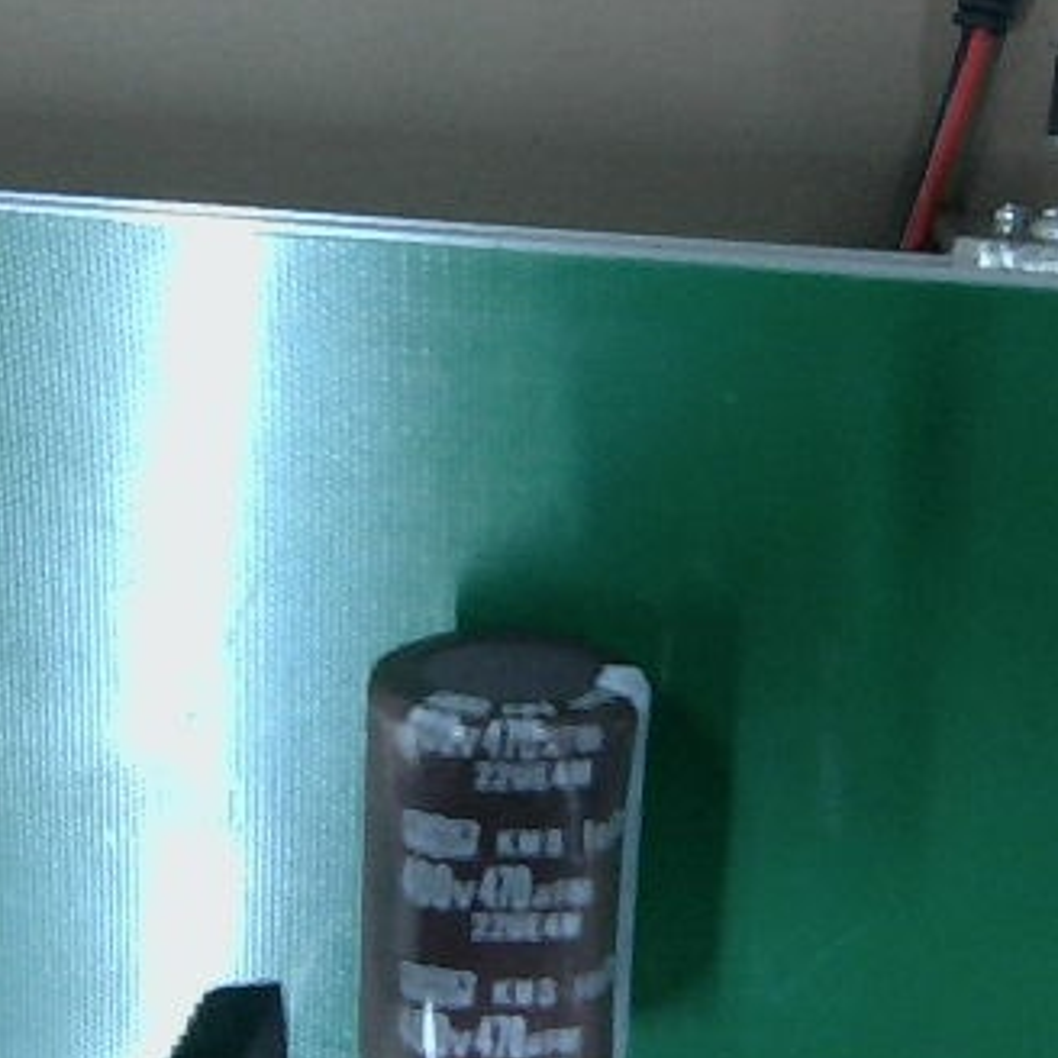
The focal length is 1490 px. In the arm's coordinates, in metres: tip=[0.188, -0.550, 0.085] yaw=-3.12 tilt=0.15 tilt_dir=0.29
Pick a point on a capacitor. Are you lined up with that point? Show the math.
Capacitor: at (504, 901)
Going straight down, the gripper lands at: (741, 928)
Error right in the image ≈ -0.023 m
Error up in the image ≈ 0.014 m
Image right, in the arm's axes = (cos(yaw), sin(yaw)) = (cos(-3.12), sin(-3.12)) = (-1.000, -0.022)
Image up, in the arm's axes = (-sin(yaw), cos(yaw)) = (0.022, -1.000)
Move = error right × image right + error up × image up = -0.023 × (-1.000, -0.022) + 0.014 × (0.022, -1.000) = (0.023, -0.013) m
New position = tip + move = (0.188, -0.550) + (0.023, -0.013) = (0.211, -0.563) m
Distance to move = √(0.023² + (-0.013)²) = 0.026 m
Lined up (within 0.02 m)? 0.026 ≥ 0.02, so no
